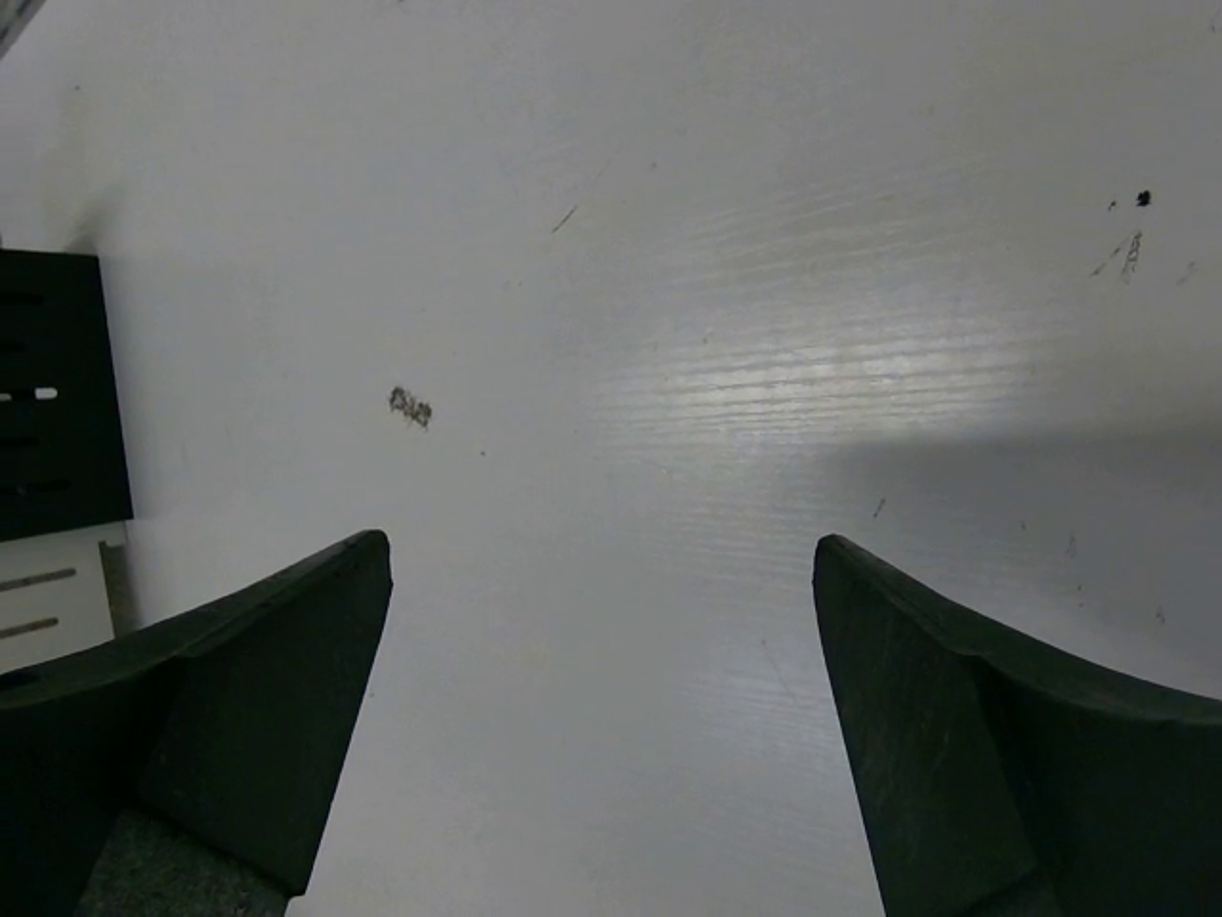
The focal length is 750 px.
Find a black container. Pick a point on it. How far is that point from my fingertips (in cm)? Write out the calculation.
Where the fingertips would meet: at (598, 549), depth ≈ 14.9 cm
Black container: at (48, 383), depth ≈ 49.5 cm
Ahead = object depth − fingertip depth = 49.5 − 14.9 = 34.6 cm
Right of the fingertips ≈ -38.2 cm
Down from the fingertips ≈ -6.6 cm
Straight-line distance = √(ahead² + right² + down²) = √(34.6² + (-38.2)² + (-6.6)²) = 52.0 cm
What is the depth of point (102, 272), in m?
0.517
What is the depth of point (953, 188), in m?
0.182
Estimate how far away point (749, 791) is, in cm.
24.1
